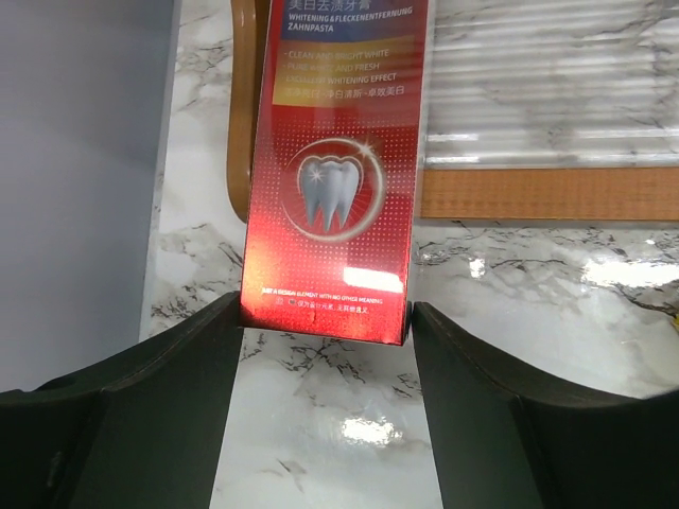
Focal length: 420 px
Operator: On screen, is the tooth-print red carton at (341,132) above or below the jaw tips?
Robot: above
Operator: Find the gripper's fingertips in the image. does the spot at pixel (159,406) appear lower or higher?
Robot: lower
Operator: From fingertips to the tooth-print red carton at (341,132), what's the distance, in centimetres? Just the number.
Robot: 6.2
